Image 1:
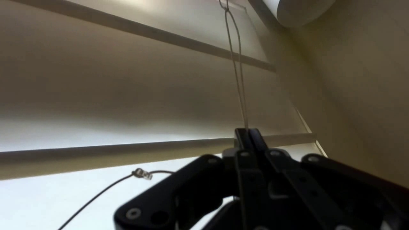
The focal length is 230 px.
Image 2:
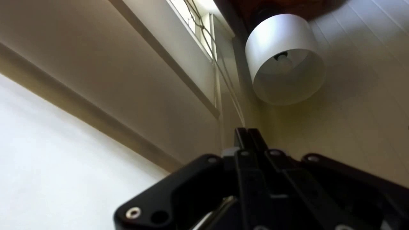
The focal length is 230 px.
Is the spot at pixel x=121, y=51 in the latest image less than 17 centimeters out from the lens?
no
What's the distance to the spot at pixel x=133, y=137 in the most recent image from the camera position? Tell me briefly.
Somewhere near 32.7 centimeters.
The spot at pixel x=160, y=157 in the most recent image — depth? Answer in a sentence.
It's 36.3 centimeters away.
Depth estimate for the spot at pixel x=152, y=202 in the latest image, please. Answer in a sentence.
I'd estimate 9.1 centimeters.
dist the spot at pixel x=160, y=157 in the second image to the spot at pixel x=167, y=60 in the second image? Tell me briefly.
Close to 22.8 centimeters.
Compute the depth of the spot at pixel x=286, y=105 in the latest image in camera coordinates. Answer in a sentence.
It's about 97.2 centimeters away.
